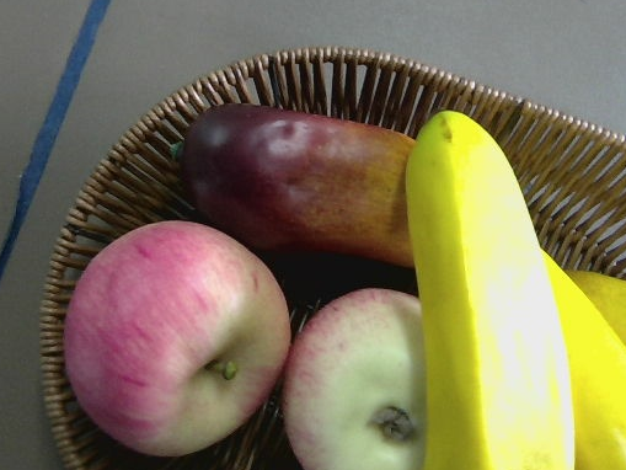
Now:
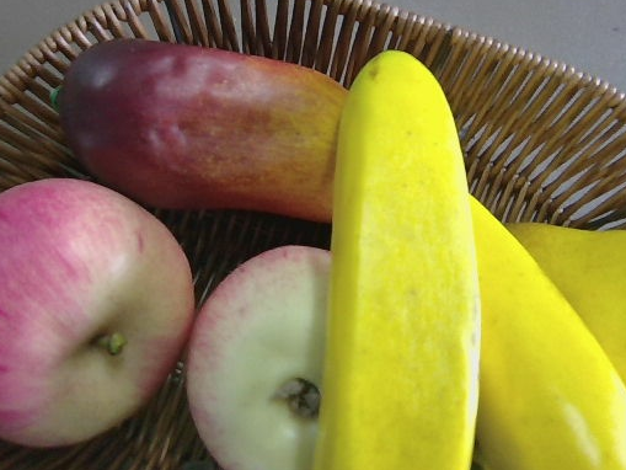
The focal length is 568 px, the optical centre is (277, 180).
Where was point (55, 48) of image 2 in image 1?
[174, 107]
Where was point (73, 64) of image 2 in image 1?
[192, 123]
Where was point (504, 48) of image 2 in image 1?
[569, 120]
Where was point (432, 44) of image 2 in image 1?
[502, 114]
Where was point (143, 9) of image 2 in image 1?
[250, 75]
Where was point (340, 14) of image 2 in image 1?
[421, 84]
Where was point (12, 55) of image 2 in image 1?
[123, 107]
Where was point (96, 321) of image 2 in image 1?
[217, 349]
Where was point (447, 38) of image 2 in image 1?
[517, 109]
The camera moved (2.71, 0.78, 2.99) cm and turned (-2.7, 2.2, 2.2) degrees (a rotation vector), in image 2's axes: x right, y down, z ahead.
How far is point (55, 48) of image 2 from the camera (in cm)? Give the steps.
Match in image 1: (174, 107)
Lens distortion: small
Corrected for the turn = (174, 107) rotated by (2.7, -2.2, -2.2) degrees = (147, 83)
Parallax in x = 147 - 55 = 92 px
Pixels from centre = 147 - 277 = -130 px
Depth = (focal length · move right - pixels from centre · move ahead) / parallax = (568 · 2.71 - (-130) · 2.99) / 92 = (1539.28 - (-388.7)) / 92 = 1927.98 / 92 = 21.0 cm
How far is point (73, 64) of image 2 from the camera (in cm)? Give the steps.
Match in image 1: (192, 123)
Lens distortion: small
Corrected for the turn = (192, 123) rotated by (2.7, -2.2, -2.2) degrees = (166, 99)
Parallax in x = 166 - 73 = 93 px
Pixels from centre = 166 - 277 = -111 px
Depth = (focal length · move right - pixels from centre · move ahead) / parallax = (568 · 2.71 - (-111) · 2.99) / 93 = (1539.28 - (-331.89)) / 93 = 1871.17 / 93 = 20.1 cm
